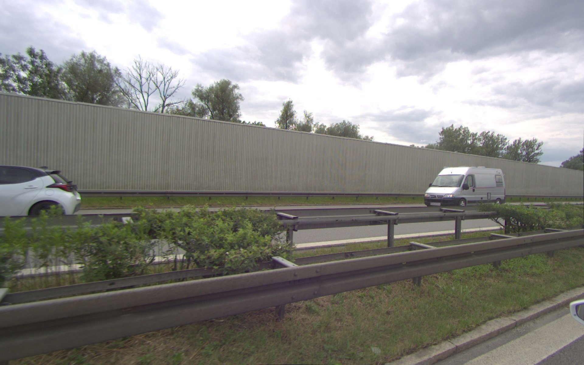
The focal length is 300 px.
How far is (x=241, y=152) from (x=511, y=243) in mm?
14945

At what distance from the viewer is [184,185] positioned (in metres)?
16.2

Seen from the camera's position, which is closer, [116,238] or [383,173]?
[116,238]

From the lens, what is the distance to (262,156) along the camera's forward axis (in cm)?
1846

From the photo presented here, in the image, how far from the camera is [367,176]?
23.1 metres

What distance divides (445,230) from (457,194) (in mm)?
10515

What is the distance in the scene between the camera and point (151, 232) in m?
3.11

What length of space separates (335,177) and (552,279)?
56.1ft

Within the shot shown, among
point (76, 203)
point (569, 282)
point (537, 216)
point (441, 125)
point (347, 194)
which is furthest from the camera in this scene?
point (441, 125)

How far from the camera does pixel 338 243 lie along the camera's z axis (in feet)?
18.7

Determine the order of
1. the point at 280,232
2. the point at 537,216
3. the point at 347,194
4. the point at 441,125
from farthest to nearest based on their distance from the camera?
the point at 441,125 > the point at 347,194 > the point at 537,216 > the point at 280,232

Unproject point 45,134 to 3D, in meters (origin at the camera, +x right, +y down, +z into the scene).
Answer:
(-10.91, -2.10, 13.14)

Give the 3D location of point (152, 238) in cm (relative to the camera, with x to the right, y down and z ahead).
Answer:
(-138, 50, 292)

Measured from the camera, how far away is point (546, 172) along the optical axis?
134 ft

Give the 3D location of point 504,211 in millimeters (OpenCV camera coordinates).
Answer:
(4625, 563, 6575)

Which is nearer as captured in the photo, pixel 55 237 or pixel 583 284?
pixel 55 237

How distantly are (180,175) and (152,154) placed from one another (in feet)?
5.62

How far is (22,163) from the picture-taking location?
12.8m

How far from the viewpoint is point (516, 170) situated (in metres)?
35.9

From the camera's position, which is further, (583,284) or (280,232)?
(583,284)

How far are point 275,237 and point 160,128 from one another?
14219mm

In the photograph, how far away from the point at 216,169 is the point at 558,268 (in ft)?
49.5

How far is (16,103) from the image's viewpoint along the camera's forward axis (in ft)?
41.5
